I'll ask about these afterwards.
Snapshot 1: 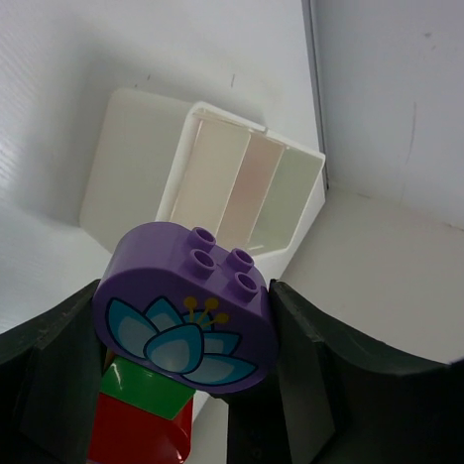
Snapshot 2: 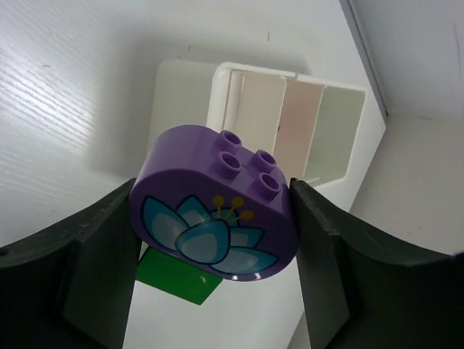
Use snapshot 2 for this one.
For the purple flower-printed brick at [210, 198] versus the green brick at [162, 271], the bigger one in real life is the purple flower-printed brick.
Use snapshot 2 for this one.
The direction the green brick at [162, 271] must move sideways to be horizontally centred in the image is right.
